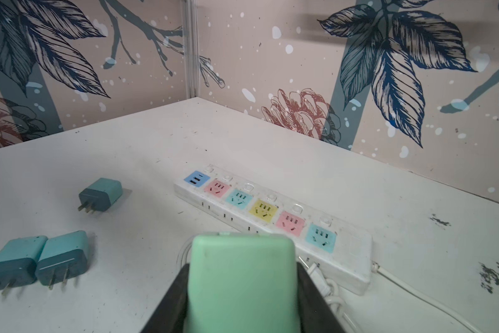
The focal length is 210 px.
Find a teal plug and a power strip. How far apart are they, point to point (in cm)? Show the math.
Teal plug: at (64, 256), depth: about 23.7 cm
Power strip: at (332, 243), depth: about 27.0 cm
Difference in the image plane: about 31.4 cm
Depth difference = 27.0 - 23.7 = 3.3 cm
Total distance = sqrt(difference in the image plane^2 + depth difference^2) = sqrt(31.4^2 + 3.3^2) = 31.6 cm
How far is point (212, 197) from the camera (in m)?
0.33
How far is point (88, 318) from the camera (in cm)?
21.3
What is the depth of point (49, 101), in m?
0.56
